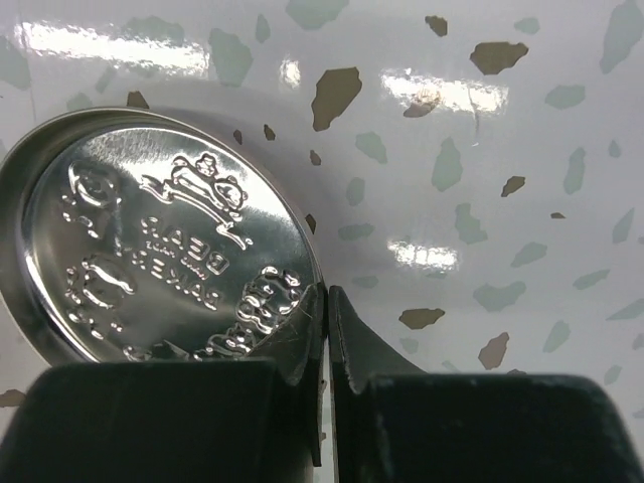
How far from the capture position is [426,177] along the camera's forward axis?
0.505 feet

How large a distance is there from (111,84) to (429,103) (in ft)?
0.381

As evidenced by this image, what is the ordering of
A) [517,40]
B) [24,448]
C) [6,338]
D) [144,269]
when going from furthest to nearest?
1. [6,338]
2. [144,269]
3. [517,40]
4. [24,448]

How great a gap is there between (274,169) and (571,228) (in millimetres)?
122

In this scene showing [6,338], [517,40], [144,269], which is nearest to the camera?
[517,40]

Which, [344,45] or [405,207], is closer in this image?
[344,45]

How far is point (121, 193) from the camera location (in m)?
0.153

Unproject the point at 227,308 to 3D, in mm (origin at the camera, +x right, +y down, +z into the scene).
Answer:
(-42, 25, 164)

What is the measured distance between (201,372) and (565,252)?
0.559 ft

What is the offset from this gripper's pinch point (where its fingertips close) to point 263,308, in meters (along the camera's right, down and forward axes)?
(-0.026, 0.007, 0.011)

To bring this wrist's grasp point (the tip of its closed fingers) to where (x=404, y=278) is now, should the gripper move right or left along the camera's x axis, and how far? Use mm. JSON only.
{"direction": "right", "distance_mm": 33}

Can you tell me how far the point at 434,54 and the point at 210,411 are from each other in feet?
0.463

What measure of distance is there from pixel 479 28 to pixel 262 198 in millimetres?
96

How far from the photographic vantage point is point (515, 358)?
0.605 feet

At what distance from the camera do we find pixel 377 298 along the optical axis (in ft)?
0.570

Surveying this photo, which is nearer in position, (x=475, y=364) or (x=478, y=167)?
(x=478, y=167)

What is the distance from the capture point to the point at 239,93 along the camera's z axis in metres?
0.143

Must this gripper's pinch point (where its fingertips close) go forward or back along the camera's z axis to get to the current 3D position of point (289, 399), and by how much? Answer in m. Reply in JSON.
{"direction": "back", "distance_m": 0.105}

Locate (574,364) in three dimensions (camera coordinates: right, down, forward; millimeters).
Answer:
(115, 55, 185)

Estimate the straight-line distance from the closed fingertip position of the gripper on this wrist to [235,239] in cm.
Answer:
4.1

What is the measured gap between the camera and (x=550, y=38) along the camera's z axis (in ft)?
0.443

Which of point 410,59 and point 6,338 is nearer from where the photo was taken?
point 410,59

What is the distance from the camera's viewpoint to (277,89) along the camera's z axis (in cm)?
14.3

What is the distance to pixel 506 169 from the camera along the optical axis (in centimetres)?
15.2

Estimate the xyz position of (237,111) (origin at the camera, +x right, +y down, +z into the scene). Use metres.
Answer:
(-0.034, -0.050, 0.146)

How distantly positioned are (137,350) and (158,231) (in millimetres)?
64

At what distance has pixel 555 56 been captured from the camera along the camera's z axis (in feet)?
0.450
